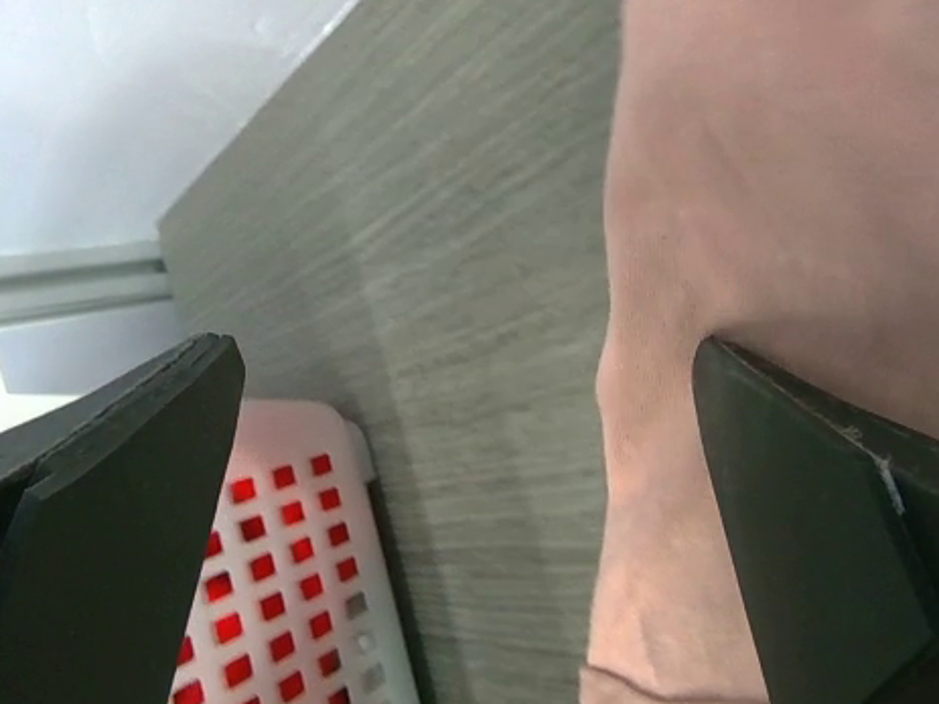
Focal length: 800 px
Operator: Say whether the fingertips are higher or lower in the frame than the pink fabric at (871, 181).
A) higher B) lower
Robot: B
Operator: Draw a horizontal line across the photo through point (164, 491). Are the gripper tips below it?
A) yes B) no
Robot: B
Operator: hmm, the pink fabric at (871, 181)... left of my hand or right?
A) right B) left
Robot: A
